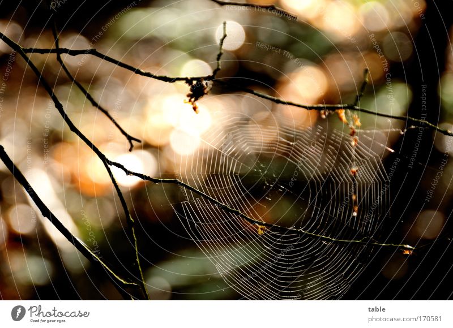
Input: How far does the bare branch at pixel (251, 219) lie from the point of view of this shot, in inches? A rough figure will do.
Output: 18 in
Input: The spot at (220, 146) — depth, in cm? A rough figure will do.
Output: 67 cm
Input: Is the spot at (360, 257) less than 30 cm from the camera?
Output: no
